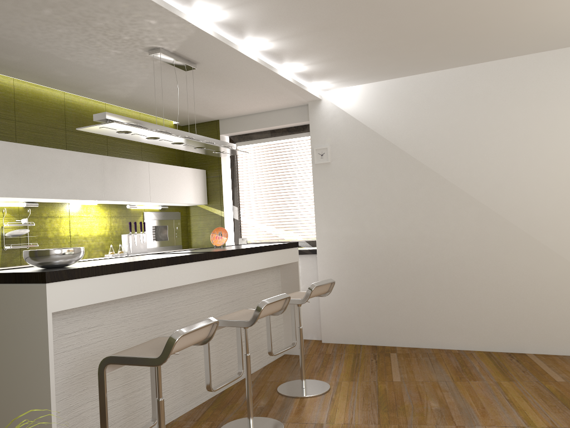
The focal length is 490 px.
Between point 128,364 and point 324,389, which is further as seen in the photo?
point 324,389

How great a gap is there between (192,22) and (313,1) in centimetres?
81

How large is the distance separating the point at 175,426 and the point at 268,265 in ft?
5.09

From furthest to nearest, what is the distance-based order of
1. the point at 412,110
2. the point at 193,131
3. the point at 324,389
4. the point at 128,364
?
the point at 193,131 > the point at 412,110 > the point at 324,389 > the point at 128,364

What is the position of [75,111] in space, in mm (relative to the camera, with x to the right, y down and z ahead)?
(-2050, -999, 4829)

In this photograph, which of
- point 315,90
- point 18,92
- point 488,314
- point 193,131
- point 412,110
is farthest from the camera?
point 193,131

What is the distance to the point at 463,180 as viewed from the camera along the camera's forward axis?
4.80 m

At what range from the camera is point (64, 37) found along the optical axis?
11.1 ft

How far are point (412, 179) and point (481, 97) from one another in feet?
3.28

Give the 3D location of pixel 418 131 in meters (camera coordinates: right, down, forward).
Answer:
(1.35, -0.83, 4.98)

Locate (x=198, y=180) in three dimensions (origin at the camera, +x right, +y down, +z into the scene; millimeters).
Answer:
(-1055, -413, 6055)

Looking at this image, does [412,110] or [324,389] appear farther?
[412,110]

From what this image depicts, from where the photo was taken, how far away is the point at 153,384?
8.63ft

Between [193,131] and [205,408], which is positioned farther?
[193,131]

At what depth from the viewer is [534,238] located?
4536 mm

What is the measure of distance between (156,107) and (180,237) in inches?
65.0

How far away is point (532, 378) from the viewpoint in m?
3.86

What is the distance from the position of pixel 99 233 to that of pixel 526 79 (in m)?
4.38

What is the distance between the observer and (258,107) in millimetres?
5637

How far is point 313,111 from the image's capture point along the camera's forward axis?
18.0 feet

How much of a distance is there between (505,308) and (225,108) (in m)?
3.58

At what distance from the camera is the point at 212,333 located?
2.50 m

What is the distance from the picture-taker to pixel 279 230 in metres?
5.98
